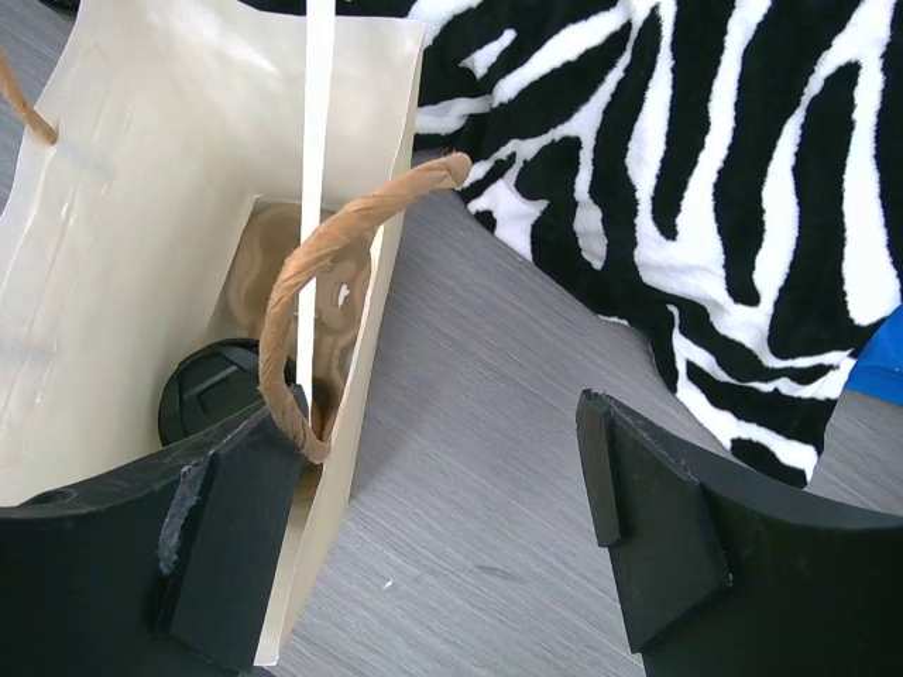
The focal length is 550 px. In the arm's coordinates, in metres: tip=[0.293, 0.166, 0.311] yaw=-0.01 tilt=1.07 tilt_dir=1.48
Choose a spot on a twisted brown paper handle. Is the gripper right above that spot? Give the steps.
Twisted brown paper handle: at (371, 210)
Going straight down, the gripper lands at: (398, 429)
Offset right in the picture: about -0.020 m
Offset up in the picture: about 0.028 m
Picture right, in the arm's axes = (cos(yaw), sin(yaw)) = (cos(-0.01), sin(-0.01)) = (1.000, -0.010)
Picture up, in the arm's axes = (-sin(yaw), cos(yaw)) = (0.010, 1.000)
Move = offset right * picture right + offset up * picture up = -0.020 * (1.000, -0.010) + 0.028 * (0.010, 1.000) = (-0.020, 0.028) m
New position = tip + move = (0.293, 0.166) + (-0.020, 0.028) = (0.273, 0.194) m
Length of the move = sqrt((-0.020)^2 + 0.028^2) = 0.034 m
Lined up (within 0.02 m)? 0.034 >= 0.02, so no
